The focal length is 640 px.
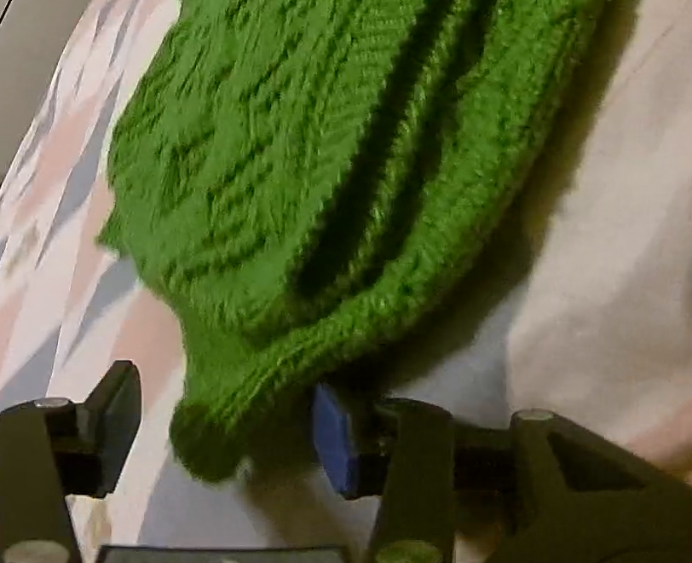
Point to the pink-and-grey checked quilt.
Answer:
(66, 155)

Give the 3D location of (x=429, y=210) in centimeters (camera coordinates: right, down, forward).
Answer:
(1.7, -1.4, 12.9)

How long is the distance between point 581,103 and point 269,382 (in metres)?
0.086

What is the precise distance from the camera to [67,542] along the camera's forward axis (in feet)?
0.196

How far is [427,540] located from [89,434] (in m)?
0.057

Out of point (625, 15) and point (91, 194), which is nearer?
point (625, 15)

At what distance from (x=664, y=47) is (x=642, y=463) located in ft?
0.234

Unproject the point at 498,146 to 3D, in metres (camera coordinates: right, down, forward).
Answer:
(0.030, -0.025, 0.119)

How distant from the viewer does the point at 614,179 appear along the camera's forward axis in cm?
10.4

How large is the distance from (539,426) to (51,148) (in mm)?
803

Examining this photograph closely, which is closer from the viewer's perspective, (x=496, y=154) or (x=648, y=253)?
(x=648, y=253)

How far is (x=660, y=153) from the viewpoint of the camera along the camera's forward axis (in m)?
0.098

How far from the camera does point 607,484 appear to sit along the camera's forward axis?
0.082 m

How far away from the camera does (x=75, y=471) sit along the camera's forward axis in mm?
92

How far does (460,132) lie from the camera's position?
0.127m

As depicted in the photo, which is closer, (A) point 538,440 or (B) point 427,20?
(A) point 538,440

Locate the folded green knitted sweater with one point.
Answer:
(373, 53)

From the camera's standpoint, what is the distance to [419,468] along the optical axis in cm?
8.4

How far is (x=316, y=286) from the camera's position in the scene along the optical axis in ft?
0.454
